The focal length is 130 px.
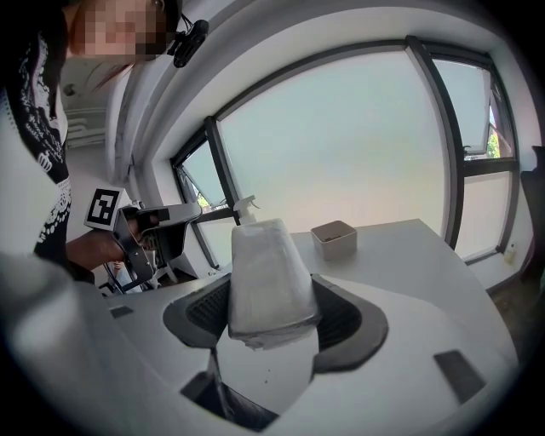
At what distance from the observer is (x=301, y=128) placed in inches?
29.10

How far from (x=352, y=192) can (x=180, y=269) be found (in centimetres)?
278.0

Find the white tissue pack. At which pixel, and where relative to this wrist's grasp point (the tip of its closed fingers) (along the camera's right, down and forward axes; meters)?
(266, 264), offset (0.002, -0.015, -0.009)

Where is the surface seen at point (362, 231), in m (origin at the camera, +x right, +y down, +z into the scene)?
(0.354, 0.059, 0.451)

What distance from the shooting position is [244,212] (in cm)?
46.0

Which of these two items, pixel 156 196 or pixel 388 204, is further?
pixel 156 196

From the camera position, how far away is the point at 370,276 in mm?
254

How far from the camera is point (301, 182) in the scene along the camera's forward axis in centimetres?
87.7

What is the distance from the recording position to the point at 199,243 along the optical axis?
5.545 ft

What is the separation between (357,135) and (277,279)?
886 mm

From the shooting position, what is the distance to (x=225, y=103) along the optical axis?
2.692ft

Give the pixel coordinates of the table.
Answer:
(410,264)

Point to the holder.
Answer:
[333,238]

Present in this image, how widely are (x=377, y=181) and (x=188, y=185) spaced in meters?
2.069

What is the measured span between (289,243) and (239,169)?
1.102 metres

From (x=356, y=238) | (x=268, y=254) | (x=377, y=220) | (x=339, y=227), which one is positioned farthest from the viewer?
(x=377, y=220)

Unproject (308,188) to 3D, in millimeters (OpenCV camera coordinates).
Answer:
(247, -192, 868)

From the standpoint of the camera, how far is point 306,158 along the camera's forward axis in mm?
802

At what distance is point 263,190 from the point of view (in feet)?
3.411
